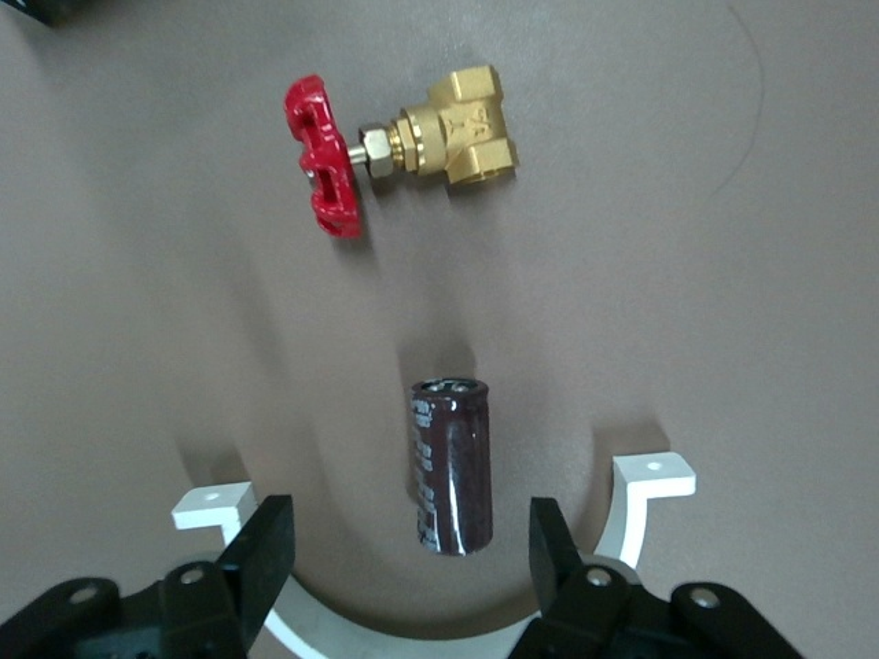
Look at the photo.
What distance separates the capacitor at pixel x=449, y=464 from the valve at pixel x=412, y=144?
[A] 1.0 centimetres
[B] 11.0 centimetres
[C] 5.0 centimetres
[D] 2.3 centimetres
[B] 11.0 centimetres

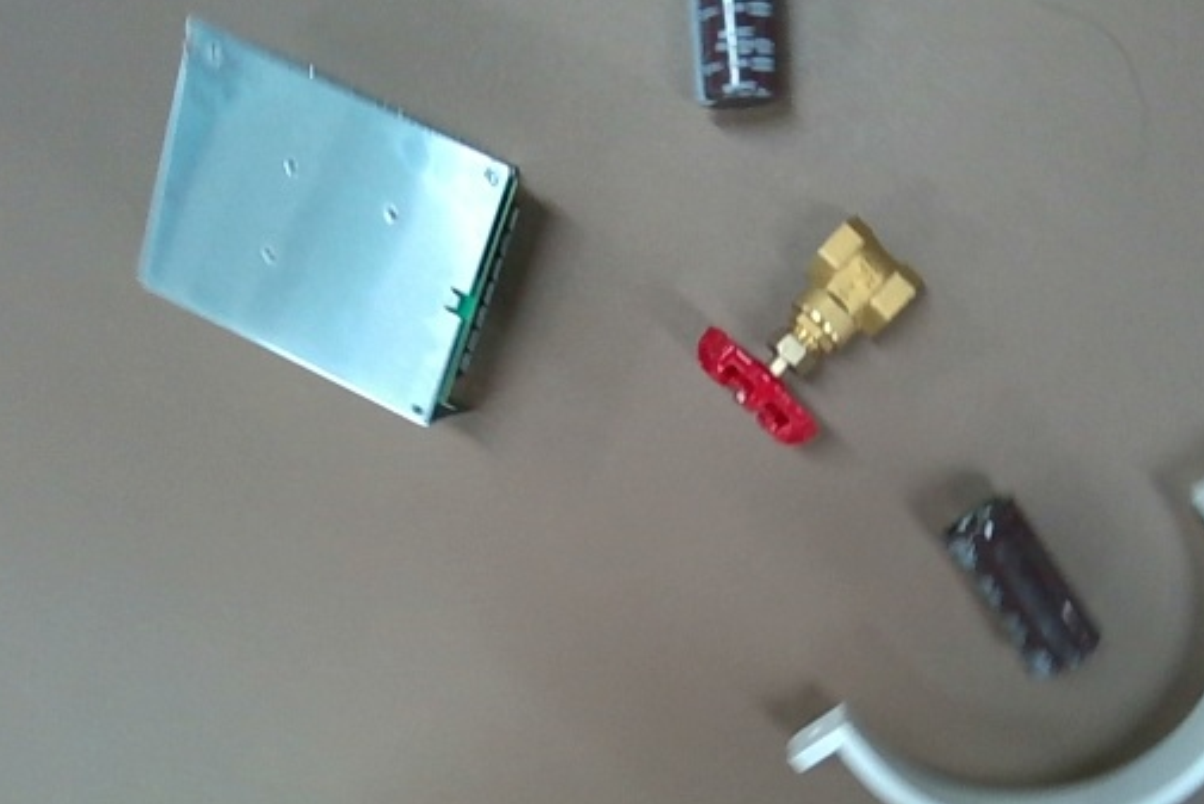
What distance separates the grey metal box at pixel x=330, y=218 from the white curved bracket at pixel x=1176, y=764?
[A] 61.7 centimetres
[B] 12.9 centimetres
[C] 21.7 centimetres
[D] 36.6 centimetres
[D] 36.6 centimetres

